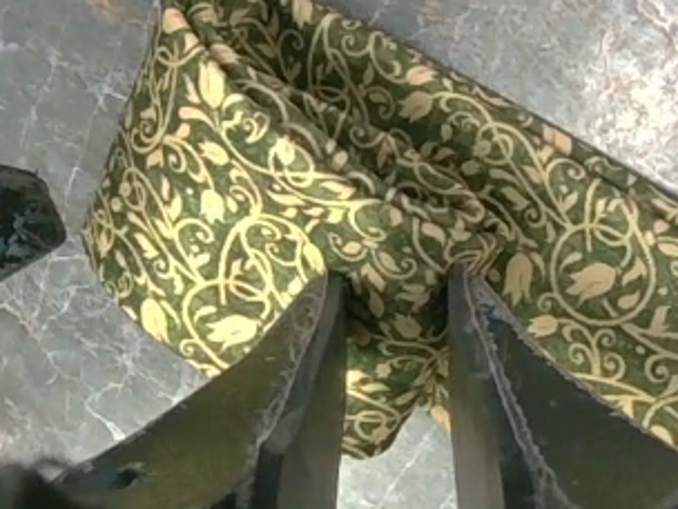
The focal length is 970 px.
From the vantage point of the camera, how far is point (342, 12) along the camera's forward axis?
182 mm

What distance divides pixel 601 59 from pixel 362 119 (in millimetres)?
42

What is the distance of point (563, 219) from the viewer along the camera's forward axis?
0.501 feet

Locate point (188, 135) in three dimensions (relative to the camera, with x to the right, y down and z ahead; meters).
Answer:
(-0.023, -0.019, 0.154)

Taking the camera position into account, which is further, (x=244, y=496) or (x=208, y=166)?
(x=208, y=166)

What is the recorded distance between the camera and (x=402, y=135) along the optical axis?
16.5 centimetres

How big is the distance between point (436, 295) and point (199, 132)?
0.045 metres

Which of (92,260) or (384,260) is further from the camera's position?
(92,260)

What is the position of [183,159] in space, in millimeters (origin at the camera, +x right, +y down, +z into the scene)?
(-24, -15, 155)

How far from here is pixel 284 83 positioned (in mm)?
154

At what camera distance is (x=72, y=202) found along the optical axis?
0.230m

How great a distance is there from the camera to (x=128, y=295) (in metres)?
0.166

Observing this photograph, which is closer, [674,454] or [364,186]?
[674,454]

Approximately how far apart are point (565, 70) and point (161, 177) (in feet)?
0.226

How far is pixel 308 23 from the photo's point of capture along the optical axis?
0.173 m

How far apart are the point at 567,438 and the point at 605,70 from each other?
8.6 cm

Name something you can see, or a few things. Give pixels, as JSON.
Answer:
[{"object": "green tie", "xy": [625, 273]}]

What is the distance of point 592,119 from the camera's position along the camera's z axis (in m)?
0.156
